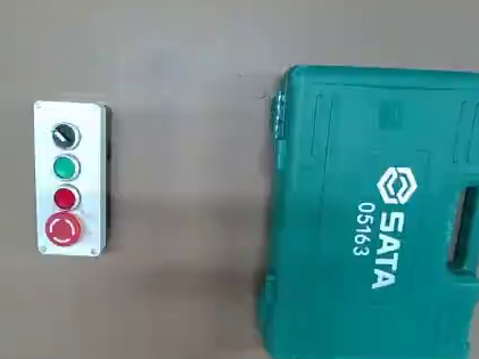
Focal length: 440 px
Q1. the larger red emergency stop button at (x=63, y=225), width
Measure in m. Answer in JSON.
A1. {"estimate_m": 0.04}

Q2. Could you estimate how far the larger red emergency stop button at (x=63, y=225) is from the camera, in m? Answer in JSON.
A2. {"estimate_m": 0.48}

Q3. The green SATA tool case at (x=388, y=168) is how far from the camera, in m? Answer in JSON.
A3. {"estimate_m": 0.48}

